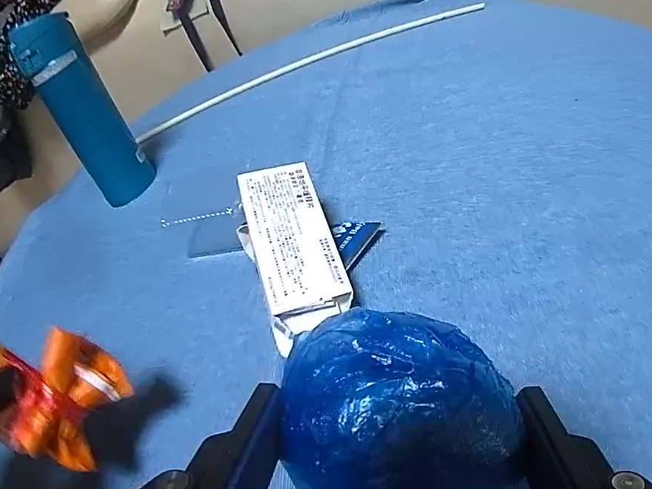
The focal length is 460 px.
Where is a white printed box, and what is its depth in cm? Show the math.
Location: (293, 240)
Opposite edges: (256, 268), (334, 241)
Apparent span = √((334 - 256)² + (268 - 241)²) = 83 px
True span ≈ 4.7 cm
Distance from the camera = focal length · true span / apparent span = 460 · 4.7 / 83 = 26.0 cm
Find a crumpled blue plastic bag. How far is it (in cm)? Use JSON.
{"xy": [407, 454], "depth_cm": 9.5}
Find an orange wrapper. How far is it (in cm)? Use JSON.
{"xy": [69, 401], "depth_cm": 16.8}
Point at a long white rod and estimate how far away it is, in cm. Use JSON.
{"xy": [310, 61], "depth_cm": 54.9}
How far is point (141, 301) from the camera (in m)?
0.317
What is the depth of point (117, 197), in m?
0.419
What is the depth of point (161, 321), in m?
0.298
